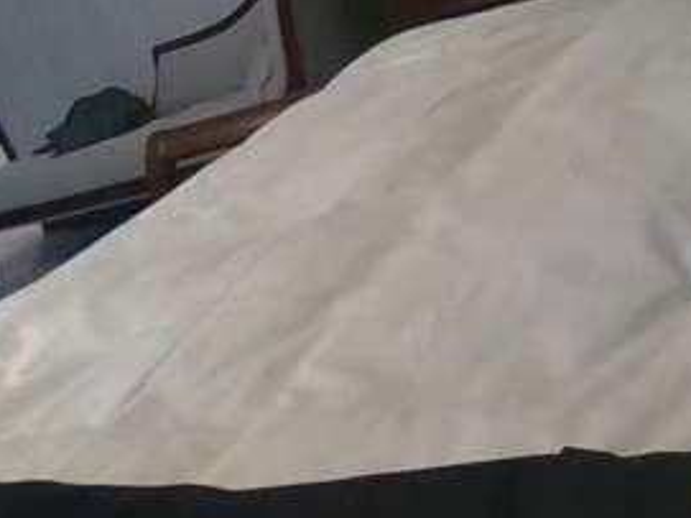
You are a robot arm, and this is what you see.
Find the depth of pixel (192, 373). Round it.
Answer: I'd estimate 62 cm.
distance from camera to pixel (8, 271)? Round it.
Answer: Estimated at 414 cm.
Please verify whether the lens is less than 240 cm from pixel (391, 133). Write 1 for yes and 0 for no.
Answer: 1
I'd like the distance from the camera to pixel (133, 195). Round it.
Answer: 360 cm, roughly.
